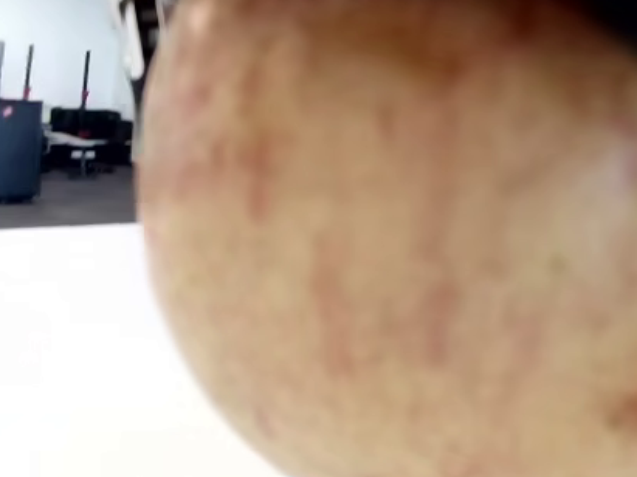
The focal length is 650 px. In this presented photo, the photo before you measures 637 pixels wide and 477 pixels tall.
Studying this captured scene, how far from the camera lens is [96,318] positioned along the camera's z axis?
1.278 ft

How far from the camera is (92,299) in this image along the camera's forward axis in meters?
0.424

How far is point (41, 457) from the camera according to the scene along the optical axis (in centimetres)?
22.0

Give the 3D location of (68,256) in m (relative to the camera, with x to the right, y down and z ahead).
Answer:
(-0.220, 0.016, 0.537)

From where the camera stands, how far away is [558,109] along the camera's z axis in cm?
5.9

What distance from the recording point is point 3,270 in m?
0.465

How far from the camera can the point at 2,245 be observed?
0.536m

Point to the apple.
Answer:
(461, 228)

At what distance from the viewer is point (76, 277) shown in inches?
18.61

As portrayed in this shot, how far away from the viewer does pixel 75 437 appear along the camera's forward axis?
240mm
